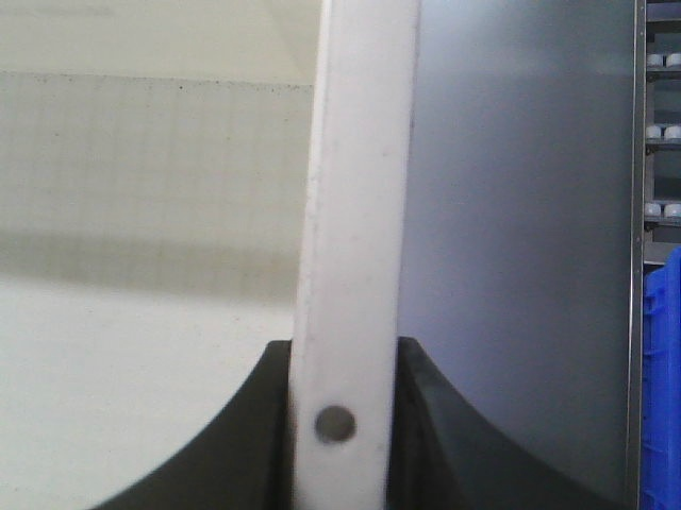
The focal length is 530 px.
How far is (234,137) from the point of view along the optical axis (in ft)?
1.461

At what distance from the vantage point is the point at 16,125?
1.685 feet

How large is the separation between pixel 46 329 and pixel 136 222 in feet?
0.413

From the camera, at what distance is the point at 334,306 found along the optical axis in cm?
8.1

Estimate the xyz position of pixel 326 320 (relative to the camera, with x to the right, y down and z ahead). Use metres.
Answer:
(-0.003, 0.013, 0.080)

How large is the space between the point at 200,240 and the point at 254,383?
0.331 meters

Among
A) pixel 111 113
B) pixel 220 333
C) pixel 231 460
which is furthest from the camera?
pixel 111 113

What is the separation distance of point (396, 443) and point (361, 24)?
7.9cm

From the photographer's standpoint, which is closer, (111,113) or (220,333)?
(220,333)

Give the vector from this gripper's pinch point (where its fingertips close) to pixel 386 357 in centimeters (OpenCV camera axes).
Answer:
(0.7, -1.1, -4.1)

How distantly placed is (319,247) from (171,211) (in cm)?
35.7

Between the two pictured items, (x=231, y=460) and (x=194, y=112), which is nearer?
(x=231, y=460)

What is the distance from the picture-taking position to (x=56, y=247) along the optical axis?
1.499 feet

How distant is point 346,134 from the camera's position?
85 mm

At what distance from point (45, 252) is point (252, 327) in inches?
8.17

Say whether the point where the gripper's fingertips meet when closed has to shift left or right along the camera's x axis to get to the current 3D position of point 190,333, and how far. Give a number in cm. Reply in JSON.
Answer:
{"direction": "left", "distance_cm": 11.3}

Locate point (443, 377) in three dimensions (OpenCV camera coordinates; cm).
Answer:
(2.0, 2.8, 10.4)

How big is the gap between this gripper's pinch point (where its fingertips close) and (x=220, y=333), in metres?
0.293

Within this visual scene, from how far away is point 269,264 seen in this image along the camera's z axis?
0.419 meters

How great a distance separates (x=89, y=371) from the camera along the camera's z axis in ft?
1.359

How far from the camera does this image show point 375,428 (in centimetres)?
7.9

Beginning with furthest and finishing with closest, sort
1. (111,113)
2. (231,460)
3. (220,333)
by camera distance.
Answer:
(111,113) > (220,333) > (231,460)

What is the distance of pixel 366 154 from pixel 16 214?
506mm

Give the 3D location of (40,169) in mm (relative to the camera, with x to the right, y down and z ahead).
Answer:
(-277, -59, 489)

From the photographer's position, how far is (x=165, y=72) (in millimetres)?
459

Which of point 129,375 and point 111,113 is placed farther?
point 111,113

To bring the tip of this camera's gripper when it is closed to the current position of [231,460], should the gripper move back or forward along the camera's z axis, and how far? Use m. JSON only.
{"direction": "back", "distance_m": 0.048}
